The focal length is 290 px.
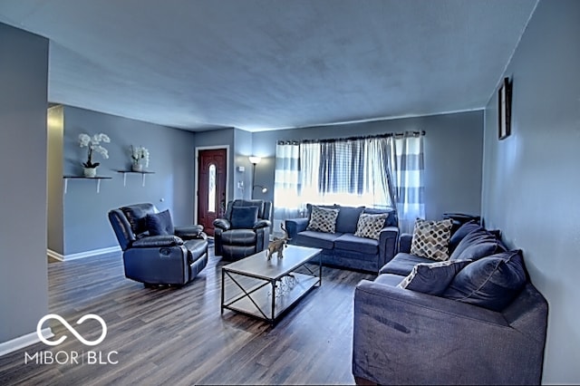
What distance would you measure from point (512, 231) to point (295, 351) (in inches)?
75.9

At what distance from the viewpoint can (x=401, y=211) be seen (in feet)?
16.0

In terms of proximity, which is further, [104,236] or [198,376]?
[104,236]

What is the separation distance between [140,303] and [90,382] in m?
1.25

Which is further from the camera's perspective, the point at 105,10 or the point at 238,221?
the point at 238,221

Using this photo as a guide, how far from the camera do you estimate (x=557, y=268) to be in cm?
136

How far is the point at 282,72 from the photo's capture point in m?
2.98

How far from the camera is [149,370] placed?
2.00 metres

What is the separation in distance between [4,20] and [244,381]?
3.09 m

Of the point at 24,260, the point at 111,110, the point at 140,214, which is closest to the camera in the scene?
the point at 24,260

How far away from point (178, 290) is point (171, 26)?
2781 millimetres

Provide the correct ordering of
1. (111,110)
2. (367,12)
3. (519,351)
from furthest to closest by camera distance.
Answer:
(111,110) > (367,12) > (519,351)

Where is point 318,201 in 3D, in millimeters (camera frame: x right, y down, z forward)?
(570, 172, 5762)

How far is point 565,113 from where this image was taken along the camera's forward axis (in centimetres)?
137

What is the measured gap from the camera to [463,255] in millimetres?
2344

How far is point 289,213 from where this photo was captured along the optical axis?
609 centimetres

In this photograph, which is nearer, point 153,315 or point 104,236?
point 153,315

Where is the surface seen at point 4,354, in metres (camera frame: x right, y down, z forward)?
(-2.13, 1.21, 2.15)

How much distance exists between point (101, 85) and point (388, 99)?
142 inches

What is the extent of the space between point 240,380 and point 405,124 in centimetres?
448

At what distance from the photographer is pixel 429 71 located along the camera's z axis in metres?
2.88

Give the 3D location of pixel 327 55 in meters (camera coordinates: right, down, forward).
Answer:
(0.33, -1.22, 2.55)

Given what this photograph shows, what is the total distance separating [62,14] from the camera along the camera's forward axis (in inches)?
79.0
